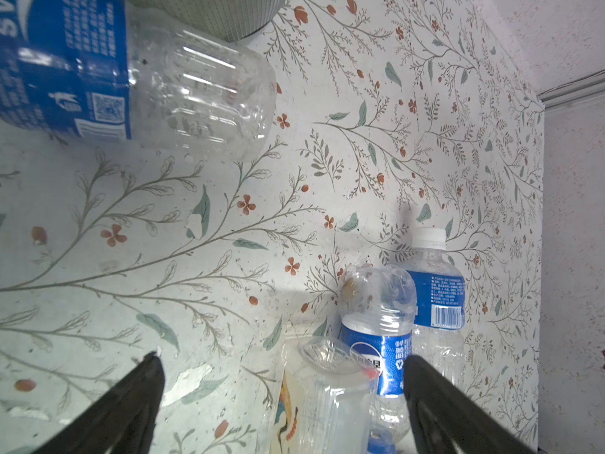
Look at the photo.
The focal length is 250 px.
Question: how far in front of the tool tip is the Pocari Sweat bottle near (94,70), along the approach
[a] 1.4in
[b] 1.0in
[c] 2.8in
[d] 2.0in
Answer: [d] 2.0in

Question: Give me the in-plane correction for aiming the gripper at the Pocari Sweat bottle near (94,70).
[a] 3.0in left, then 3.7in up
[b] 3.0in left, then 3.7in down
[c] 3.0in right, then 3.7in up
[d] 3.0in right, then 3.7in down
Answer: [a] 3.0in left, then 3.7in up

